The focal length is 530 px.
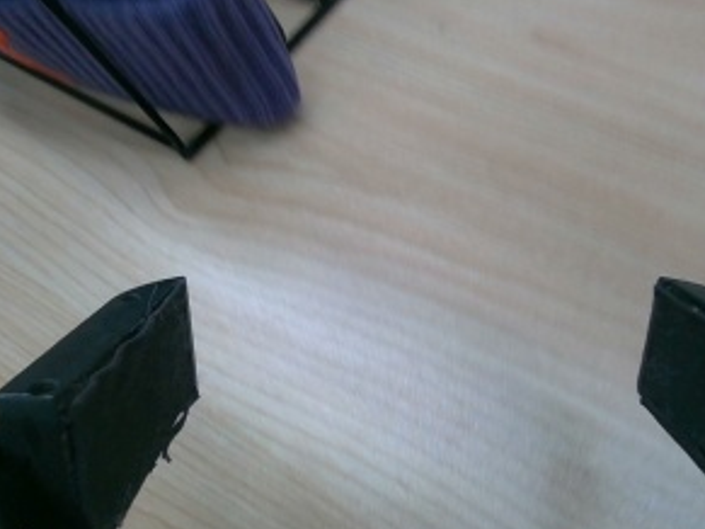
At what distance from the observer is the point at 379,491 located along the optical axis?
0.449 feet

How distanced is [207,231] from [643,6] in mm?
188

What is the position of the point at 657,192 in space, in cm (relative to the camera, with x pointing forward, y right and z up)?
(16.4, 9.7, 2.3)

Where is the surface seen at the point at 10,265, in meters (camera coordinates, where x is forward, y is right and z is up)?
(0.191, -0.122, 0.000)

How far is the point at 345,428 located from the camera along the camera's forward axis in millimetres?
146

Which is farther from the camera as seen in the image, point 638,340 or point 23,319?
point 23,319

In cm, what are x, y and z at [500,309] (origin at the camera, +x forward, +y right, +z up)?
(15.4, 4.4, -1.3)

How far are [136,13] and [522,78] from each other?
0.433 ft

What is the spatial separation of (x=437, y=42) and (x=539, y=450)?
0.157 m

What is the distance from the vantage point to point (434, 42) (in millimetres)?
210

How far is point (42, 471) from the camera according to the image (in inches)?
2.43

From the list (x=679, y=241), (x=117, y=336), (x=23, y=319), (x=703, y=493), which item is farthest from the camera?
(x=23, y=319)

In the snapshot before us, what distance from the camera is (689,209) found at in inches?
6.28

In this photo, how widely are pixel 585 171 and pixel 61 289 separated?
0.181 m

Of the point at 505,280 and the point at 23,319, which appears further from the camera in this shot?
the point at 23,319

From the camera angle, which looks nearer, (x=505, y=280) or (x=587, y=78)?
(x=505, y=280)

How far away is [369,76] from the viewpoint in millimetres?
207

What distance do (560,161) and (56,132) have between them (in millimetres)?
199

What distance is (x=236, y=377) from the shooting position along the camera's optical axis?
15.8 centimetres

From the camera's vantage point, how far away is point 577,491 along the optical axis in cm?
12.9

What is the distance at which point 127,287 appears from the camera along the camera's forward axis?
179mm

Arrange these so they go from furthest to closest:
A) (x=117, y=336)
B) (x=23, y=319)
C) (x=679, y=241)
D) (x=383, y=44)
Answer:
(x=383, y=44)
(x=23, y=319)
(x=679, y=241)
(x=117, y=336)

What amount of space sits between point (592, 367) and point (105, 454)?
123 millimetres
